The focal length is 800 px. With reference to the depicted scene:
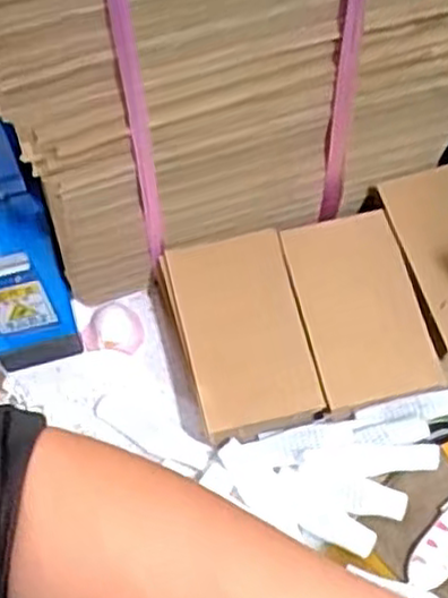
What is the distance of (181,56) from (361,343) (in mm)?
218

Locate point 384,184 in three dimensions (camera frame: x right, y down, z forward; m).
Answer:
(0.120, -0.083, 0.617)

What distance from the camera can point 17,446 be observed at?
0.983 feet

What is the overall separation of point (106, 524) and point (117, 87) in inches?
10.63

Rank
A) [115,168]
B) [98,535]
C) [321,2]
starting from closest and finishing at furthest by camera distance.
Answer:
[98,535]
[321,2]
[115,168]

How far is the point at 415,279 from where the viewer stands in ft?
1.883

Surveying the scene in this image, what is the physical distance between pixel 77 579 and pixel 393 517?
0.313m

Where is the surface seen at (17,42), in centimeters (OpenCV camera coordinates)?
(-10.0, -12.1, 41.4)

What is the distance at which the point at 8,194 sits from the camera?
66.3 cm

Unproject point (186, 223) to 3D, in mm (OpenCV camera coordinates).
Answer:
(-27, -52, 589)

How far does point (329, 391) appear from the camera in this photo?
1.748ft

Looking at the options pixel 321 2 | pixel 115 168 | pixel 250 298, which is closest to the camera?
pixel 321 2

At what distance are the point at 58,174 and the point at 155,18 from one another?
11.8 centimetres

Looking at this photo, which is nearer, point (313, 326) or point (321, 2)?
point (321, 2)

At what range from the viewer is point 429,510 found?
532 millimetres

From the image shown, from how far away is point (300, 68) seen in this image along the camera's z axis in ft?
1.633

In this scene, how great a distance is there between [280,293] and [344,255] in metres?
0.056

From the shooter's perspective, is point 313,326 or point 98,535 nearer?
point 98,535

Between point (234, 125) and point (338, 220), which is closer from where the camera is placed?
point (234, 125)

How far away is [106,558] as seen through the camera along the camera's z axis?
26.6 centimetres

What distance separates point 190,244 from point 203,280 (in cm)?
3.0

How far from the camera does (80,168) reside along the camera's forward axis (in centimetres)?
50.3

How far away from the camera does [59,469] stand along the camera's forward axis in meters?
0.298
